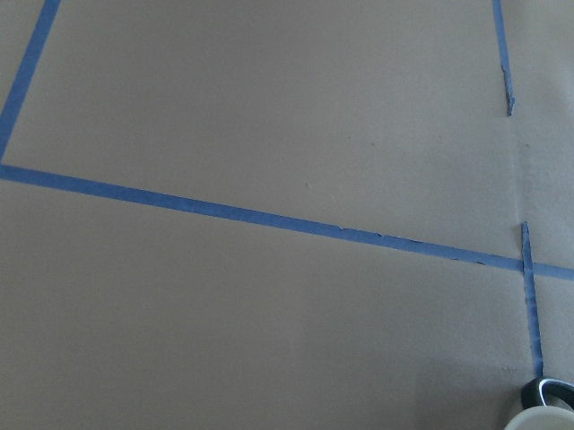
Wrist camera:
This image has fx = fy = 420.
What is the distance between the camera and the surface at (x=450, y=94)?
roughly 38.5 centimetres

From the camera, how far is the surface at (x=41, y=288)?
roughly 25.2 centimetres

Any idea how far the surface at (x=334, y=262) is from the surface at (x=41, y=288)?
roughly 19.1 centimetres

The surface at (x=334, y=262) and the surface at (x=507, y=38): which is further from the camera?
the surface at (x=507, y=38)

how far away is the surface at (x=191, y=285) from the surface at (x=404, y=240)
roughly 16.5 centimetres

